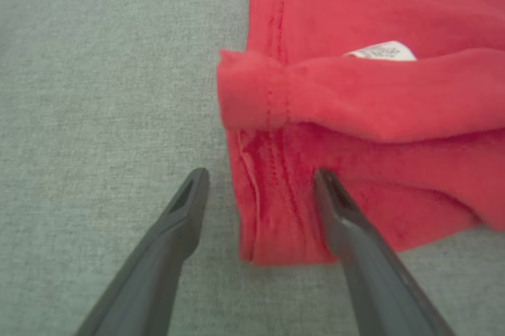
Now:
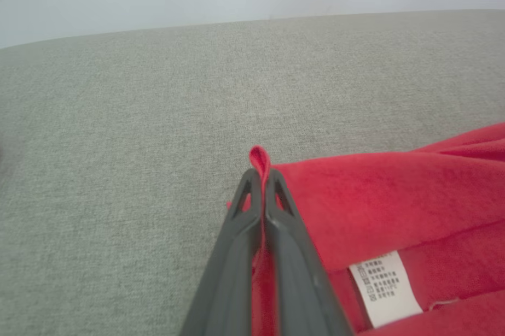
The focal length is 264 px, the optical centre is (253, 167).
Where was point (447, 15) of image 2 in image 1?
out of view
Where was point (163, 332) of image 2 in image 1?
hidden
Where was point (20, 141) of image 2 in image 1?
[7, 30]
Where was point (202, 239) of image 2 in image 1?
[202, 144]
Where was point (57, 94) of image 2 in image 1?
out of view
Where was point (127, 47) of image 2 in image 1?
out of view
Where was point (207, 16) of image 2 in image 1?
out of view
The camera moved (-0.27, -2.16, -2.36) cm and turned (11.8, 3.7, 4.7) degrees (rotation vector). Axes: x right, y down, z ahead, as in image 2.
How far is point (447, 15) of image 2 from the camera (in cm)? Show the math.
Match in image 1: out of view, so can't triangulate
Estimated depth ≈ 30.6 cm
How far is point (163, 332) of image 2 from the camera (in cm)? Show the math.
Match in image 1: hidden, so can't triangulate
Estimated depth ≈ 11.1 cm
